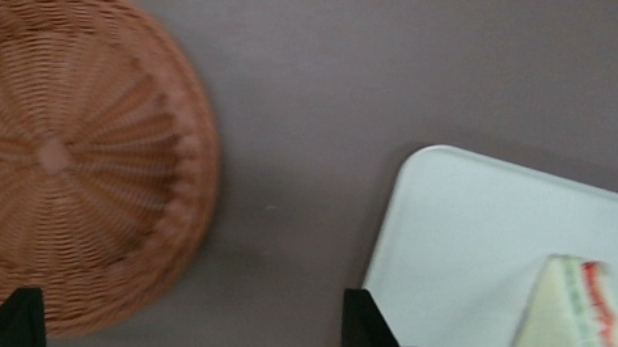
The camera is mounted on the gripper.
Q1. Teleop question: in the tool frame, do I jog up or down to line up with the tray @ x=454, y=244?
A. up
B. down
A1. B

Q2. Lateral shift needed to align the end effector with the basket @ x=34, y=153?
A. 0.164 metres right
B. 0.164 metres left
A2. B

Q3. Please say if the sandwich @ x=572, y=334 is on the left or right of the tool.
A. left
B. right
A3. B

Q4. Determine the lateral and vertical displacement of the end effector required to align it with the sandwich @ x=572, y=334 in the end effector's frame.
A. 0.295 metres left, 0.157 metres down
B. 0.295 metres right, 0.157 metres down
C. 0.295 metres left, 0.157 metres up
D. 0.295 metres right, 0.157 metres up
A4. B

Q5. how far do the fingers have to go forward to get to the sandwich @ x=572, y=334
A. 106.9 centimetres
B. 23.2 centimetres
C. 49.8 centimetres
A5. B

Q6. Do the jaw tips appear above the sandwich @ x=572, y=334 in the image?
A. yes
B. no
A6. A

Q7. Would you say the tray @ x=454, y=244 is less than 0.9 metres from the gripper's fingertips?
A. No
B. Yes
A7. B

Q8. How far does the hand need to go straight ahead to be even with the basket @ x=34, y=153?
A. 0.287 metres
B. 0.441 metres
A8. A

